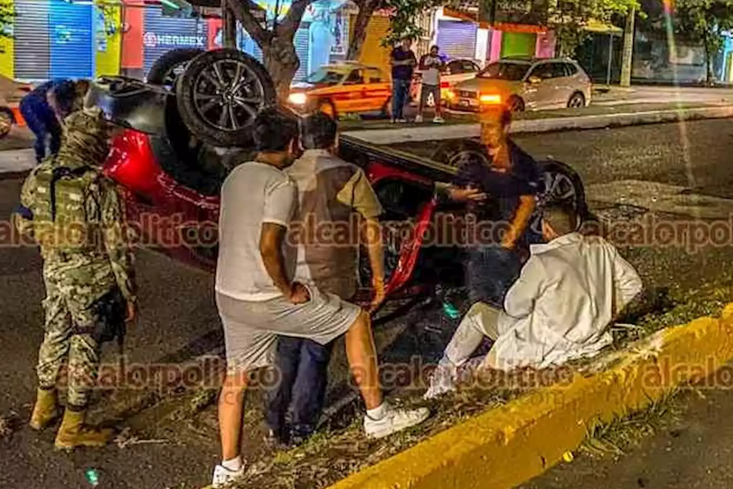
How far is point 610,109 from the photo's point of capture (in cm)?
2705

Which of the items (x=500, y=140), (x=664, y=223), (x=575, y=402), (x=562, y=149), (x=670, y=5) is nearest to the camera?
(x=575, y=402)

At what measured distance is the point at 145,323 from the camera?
22.7 feet

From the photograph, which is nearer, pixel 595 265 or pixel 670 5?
pixel 595 265

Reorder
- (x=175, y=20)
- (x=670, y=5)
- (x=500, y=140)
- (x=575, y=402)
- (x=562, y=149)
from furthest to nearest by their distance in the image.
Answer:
(x=670, y=5)
(x=175, y=20)
(x=562, y=149)
(x=500, y=140)
(x=575, y=402)

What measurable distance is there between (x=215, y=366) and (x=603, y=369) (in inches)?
91.3

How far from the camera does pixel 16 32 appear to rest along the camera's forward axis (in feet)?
83.1

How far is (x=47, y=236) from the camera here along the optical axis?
4751mm

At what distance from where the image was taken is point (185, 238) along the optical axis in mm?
6731

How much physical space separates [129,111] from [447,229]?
84.6 inches

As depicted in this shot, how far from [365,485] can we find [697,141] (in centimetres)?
1815

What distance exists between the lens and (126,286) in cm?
484

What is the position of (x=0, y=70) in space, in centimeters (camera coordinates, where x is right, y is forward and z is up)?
(-857, 2503, 408)

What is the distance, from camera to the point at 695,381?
5.52 m

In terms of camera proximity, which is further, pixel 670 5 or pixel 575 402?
pixel 670 5

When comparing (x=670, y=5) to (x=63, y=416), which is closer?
(x=63, y=416)

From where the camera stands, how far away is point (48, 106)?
6.70 metres

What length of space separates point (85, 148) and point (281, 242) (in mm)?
1152

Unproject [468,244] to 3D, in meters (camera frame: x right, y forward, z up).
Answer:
(0.65, 6.74, 0.00)

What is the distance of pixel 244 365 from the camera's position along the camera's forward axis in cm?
448

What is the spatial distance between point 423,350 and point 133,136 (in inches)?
88.2

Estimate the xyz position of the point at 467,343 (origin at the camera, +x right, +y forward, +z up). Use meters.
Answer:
(0.51, 5.44, -0.51)

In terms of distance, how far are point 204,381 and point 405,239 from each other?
164 cm
